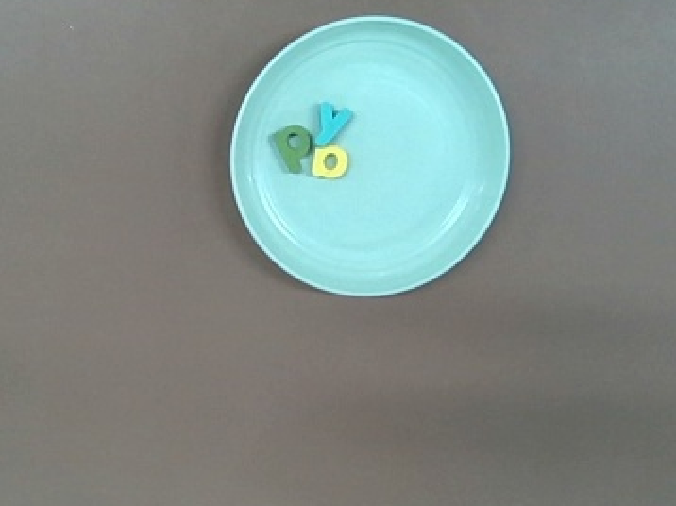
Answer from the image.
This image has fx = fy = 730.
Input: What's the plate @ 382,227's width?
Output: 7.8 inches.
Input: What's the camera's distance to the plate @ 382,227?
Output: 21.7 inches.
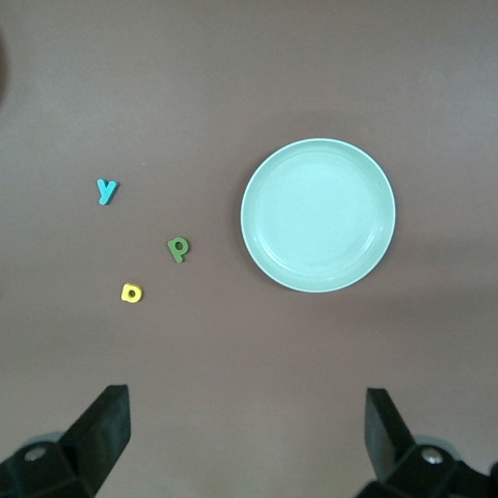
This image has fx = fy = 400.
Input: What's the camera's distance to the plate @ 317,210?
Output: 21.0 inches.
